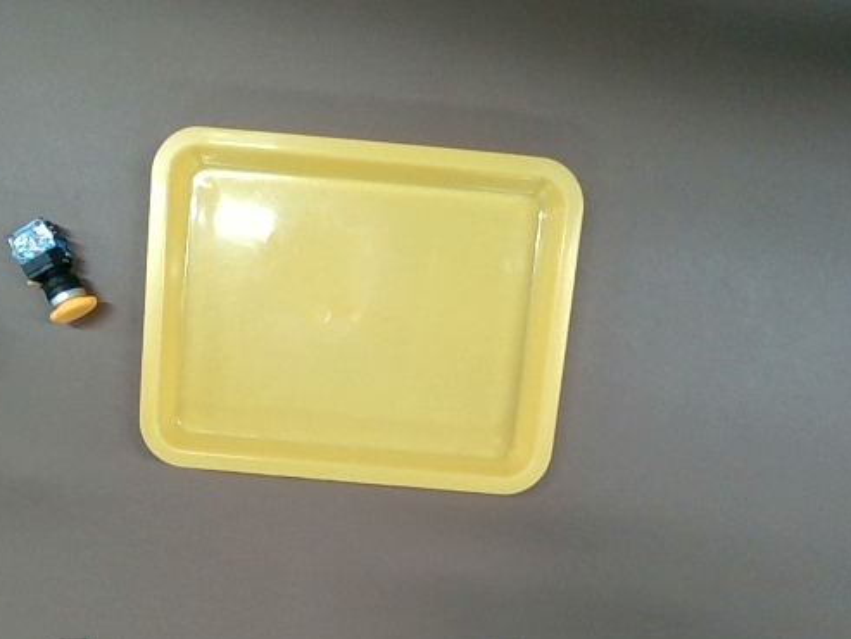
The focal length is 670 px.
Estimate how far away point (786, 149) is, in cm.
53.2
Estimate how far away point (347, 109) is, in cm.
53.2
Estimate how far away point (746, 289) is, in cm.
54.7
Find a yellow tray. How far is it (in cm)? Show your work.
Pixel: (359, 310)
Edges: (145, 293), (567, 329)
Size in pixels = √((567 - 145)² + (329 - 293)²) = 424 px
Real size ≈ 33.6 cm
Depth = focal length × real size / size in pixels = 670 × 33.6 / 424 = 53.1 cm
